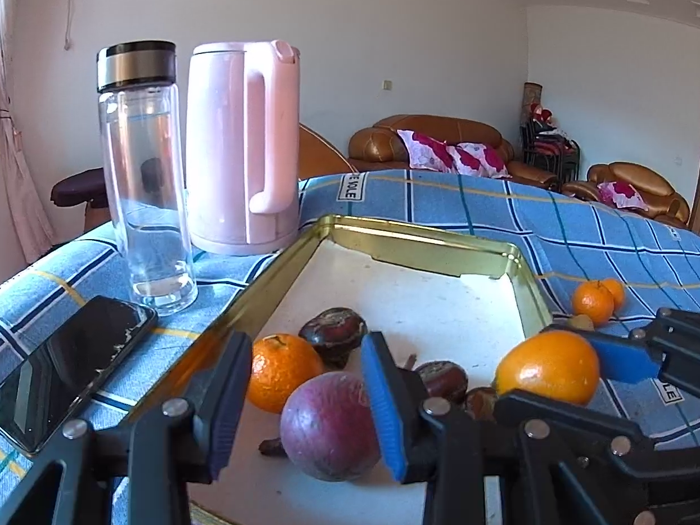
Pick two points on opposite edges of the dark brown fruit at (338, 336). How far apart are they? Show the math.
Physical span ≈ 3.1 cm
Endpoints: (319, 314), (351, 350)
Apparent span = sqrt((351 - 319)^2 + (350 - 314)^2) = 48 px
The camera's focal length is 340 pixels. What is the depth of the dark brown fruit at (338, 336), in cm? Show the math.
Depth = focal length * physical span / apparent span = 340 * 3.1 / 48 = 22.0 cm
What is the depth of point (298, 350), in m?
0.17
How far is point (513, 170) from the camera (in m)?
2.92
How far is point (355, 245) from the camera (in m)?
0.34
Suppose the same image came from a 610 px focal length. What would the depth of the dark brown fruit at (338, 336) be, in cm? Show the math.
Depth = focal length * physical span / apparent span = 610 * 3.1 / 48 = 39.4 cm
